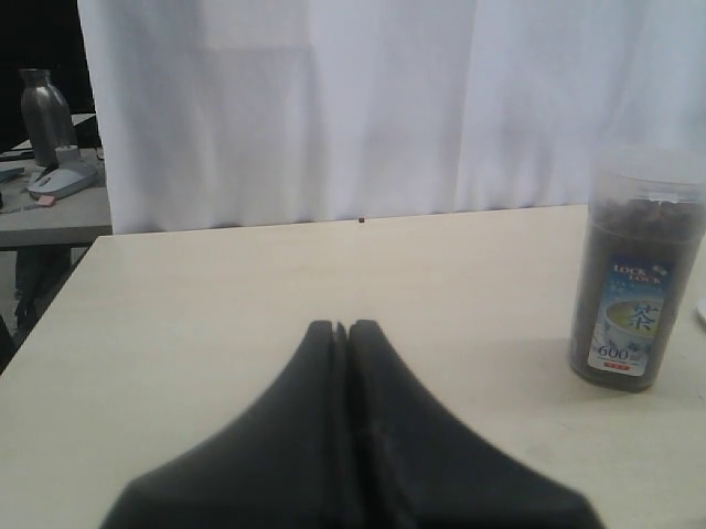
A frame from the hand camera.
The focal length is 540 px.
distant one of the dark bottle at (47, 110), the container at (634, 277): the dark bottle
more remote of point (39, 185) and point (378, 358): point (39, 185)
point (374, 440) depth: 7.8 centimeters
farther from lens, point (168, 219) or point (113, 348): point (168, 219)
